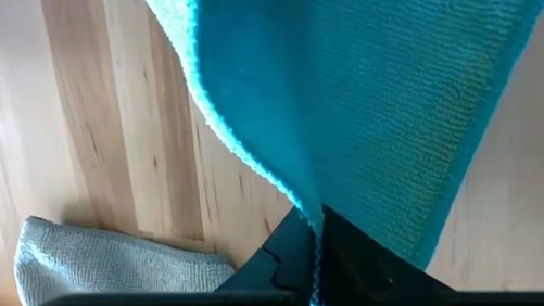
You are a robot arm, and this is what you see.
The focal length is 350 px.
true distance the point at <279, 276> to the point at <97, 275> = 16 centimetres
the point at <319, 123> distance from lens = 13 centimetres
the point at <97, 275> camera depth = 19 centimetres
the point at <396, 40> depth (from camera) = 12 centimetres
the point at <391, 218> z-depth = 13 centimetres
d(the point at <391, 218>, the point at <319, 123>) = 5 centimetres
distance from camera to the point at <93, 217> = 21 centimetres
